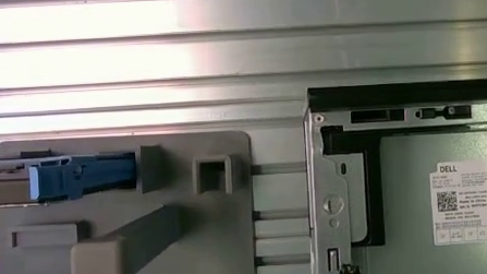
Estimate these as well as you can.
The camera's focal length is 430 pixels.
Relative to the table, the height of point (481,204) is 16 centimeters.
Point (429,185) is 16 centimeters above the table.
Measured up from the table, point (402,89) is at 17 centimeters.
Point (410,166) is 16 centimeters above the table.
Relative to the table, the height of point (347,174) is 17 centimeters.
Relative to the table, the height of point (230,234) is 0 centimeters.
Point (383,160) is 16 centimeters above the table.
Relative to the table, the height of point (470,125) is 16 centimeters.
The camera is 38 centimeters above the table.
